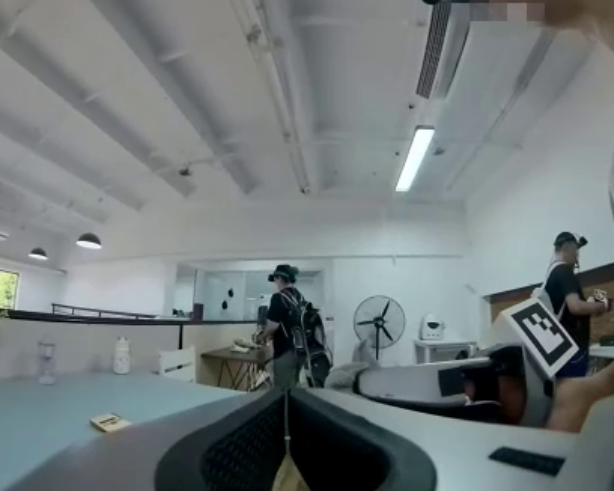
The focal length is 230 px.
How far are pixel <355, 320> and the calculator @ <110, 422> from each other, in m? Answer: Roughly 3.31 meters.
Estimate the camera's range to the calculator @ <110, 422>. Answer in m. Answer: Roughly 0.34 meters.
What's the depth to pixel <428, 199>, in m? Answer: Roughly 4.11 meters.
